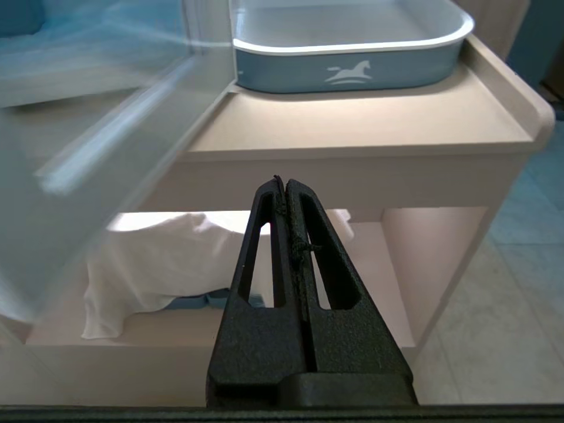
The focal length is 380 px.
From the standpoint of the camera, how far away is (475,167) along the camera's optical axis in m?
0.461

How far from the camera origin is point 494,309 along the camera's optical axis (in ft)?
4.338

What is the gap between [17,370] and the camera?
0.855 m

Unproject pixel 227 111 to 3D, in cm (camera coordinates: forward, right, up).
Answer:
(48.0, -7.0, 12.7)

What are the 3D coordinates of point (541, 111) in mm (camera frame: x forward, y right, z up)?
(432, 279, 108)

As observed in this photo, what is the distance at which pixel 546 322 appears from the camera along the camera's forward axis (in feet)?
4.265

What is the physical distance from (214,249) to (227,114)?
0.975 feet

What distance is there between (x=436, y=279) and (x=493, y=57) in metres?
0.365

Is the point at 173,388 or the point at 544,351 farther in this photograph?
the point at 544,351

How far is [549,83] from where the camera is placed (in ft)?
7.651

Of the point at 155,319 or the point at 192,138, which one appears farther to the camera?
the point at 155,319

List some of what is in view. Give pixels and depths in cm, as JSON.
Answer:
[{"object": "blue tray", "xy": [345, 59], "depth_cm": 48.1}]

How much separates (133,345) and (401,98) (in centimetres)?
69.2

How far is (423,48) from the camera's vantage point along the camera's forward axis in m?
0.481

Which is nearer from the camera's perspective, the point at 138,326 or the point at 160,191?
the point at 160,191

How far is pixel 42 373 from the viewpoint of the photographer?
2.847ft

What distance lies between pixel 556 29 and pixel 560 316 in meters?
1.541

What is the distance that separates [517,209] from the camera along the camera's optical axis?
1.627 metres
